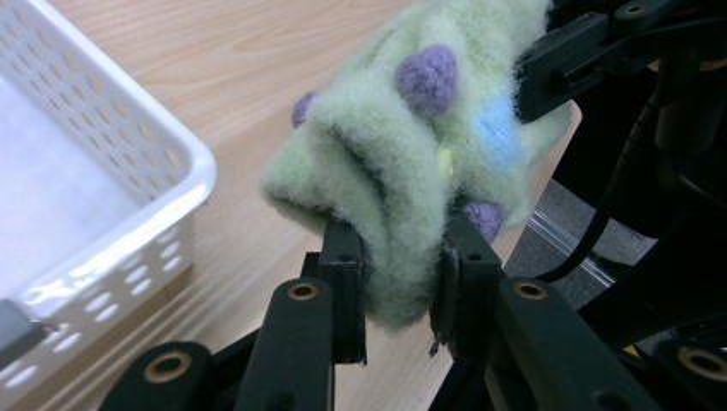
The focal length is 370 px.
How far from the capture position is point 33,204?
17.9 cm

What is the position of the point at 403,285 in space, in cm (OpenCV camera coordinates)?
(0.9, 1.9, 8.7)

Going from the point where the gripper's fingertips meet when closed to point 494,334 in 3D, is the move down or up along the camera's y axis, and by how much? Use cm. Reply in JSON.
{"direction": "down", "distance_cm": 1.8}

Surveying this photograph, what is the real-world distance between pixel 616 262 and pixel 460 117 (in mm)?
1240

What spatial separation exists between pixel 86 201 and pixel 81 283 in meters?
0.116

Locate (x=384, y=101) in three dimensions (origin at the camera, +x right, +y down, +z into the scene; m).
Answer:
(0.005, -0.022, 0.080)

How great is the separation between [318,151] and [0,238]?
0.177m

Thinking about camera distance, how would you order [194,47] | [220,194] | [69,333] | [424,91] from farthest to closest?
[194,47], [220,194], [69,333], [424,91]

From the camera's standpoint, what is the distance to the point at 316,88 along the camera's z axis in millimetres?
288

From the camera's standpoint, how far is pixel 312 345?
56 millimetres

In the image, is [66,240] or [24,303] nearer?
[24,303]

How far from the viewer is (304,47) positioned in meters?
0.312

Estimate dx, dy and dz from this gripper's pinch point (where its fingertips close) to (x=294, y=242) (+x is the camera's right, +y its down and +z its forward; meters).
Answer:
(-0.049, 0.013, 0.099)

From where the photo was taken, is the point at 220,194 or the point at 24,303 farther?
the point at 220,194

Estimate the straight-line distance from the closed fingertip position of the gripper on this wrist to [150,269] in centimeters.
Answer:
10.3

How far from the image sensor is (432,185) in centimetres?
8.4

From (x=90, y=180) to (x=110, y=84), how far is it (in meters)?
0.082

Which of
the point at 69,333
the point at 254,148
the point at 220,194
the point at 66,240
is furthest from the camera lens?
the point at 254,148

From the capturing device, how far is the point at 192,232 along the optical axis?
159 millimetres

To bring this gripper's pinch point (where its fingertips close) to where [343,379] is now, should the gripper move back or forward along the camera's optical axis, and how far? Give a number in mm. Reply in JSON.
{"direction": "forward", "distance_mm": 68}

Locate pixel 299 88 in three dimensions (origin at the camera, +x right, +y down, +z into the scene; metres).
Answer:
(-0.049, -0.089, 0.282)

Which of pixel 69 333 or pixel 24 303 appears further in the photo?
pixel 69 333

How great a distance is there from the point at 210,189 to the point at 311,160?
0.172ft

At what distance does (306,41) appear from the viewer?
316mm

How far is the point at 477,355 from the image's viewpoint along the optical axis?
0.077 metres

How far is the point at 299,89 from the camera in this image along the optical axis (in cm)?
28.2
